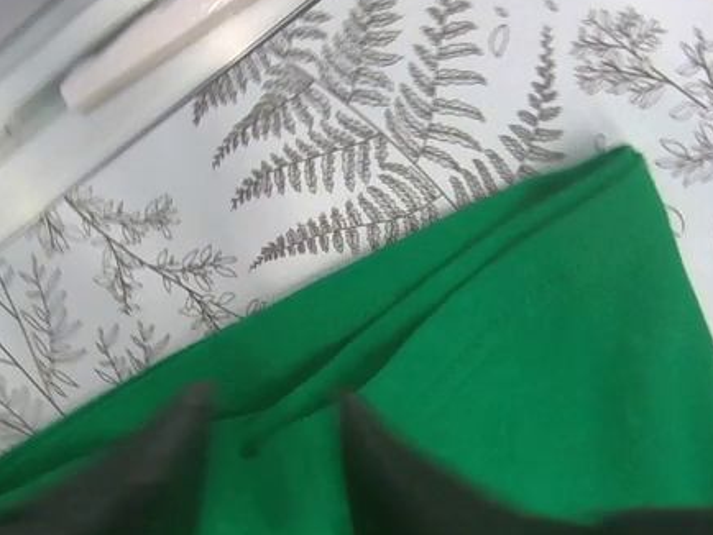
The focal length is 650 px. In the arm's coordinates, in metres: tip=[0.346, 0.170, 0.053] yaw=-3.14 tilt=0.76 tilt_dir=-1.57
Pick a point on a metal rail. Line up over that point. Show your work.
Metal rail: at (9, 137)
Going straight down, the gripper lands at: (270, 371)
Error right in the picture ≈ -0.081 m
Error up in the picture ≈ 0.068 m
Picture right, in the arm's axes = (cos(yaw), sin(yaw)) = (cos(-3.14), sin(-3.14)) = (-1.000, -0.002)
Picture up, in the arm's axes = (-sin(yaw), cos(yaw)) = (0.002, -1.000)
Move = error right × picture right + error up × picture up = -0.081 × (-1.000, -0.002) + 0.068 × (0.002, -1.000) = (0.081, -0.068) m
New position = tip + move = (0.346, 0.170) + (0.081, -0.068) = (0.427, 0.102) m
Length of the move = √(0.081² + (-0.068)²) = 0.106 m
Already lined up (within 0.02 m)? 0.106 ≥ 0.02, so no
